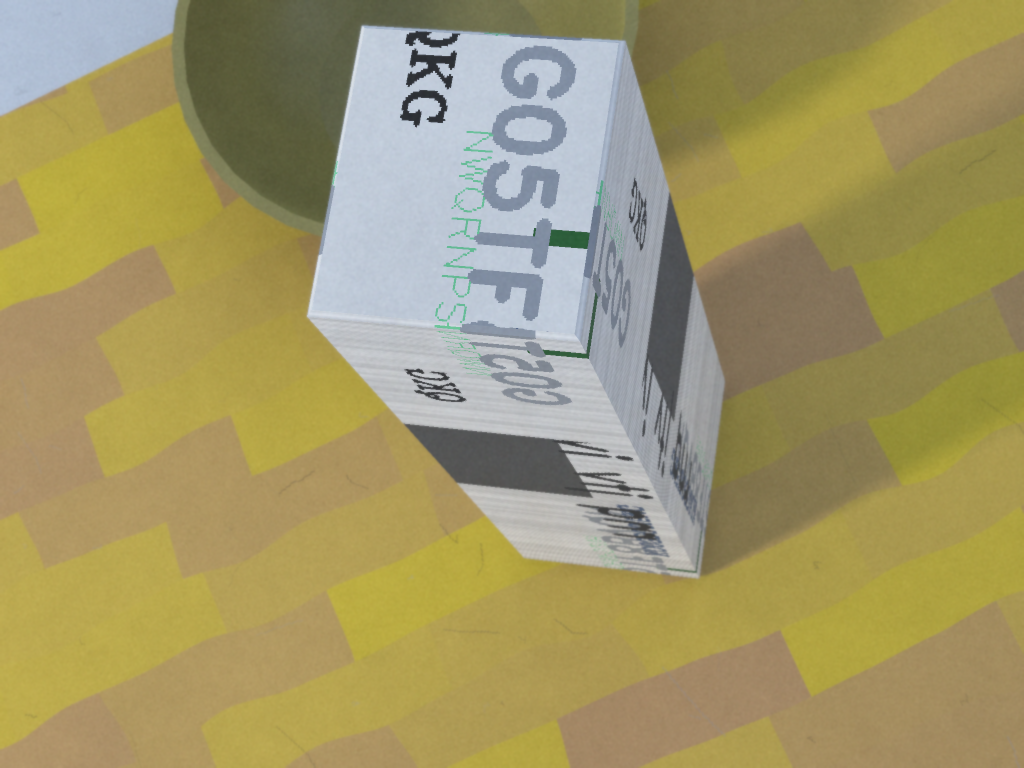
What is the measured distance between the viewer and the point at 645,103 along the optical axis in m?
0.469

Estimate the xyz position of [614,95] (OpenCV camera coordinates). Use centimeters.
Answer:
(1.5, -4.1, 28.0)

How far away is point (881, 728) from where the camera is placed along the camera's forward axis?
1.371ft

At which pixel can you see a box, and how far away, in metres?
[525,290], 0.274 metres

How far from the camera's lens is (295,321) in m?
0.470

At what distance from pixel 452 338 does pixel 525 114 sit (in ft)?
0.111

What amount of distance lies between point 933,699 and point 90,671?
0.625ft

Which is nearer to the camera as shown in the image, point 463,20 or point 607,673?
point 607,673

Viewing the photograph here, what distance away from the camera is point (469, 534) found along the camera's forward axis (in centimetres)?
44.7

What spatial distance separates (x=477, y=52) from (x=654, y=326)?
0.069 meters

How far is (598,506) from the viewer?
375 millimetres

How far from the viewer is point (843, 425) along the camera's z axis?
1.437 feet

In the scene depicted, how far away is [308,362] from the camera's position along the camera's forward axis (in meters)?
0.466

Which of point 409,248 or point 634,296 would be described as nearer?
point 409,248

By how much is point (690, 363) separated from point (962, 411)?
8.2cm

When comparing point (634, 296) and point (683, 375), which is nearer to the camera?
point (634, 296)

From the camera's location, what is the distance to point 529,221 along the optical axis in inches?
10.88

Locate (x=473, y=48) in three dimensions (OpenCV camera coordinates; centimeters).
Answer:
(-0.6, -4.9, 28.6)
